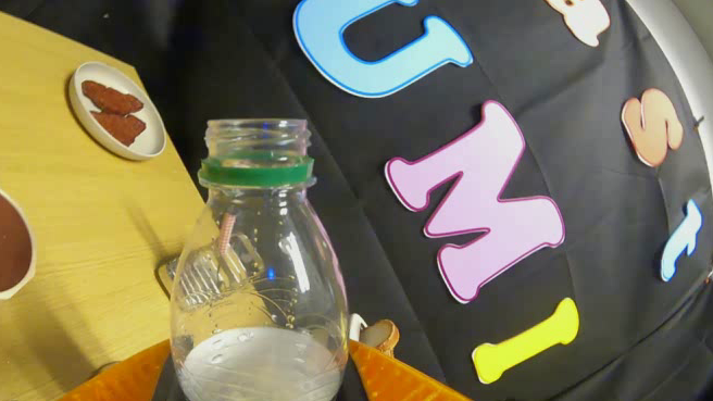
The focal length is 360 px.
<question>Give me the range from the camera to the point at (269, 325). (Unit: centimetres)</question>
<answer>Close to 9.4 cm.</answer>
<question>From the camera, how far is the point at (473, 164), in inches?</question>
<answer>It's about 25.2 in away.</answer>
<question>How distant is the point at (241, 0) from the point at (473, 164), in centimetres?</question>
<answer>That's roughly 59.3 cm.</answer>
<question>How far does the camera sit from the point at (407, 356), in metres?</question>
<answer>0.676 m.</answer>
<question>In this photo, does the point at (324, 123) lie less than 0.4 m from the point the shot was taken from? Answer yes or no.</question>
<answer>no</answer>
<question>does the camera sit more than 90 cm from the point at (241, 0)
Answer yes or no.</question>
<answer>no</answer>
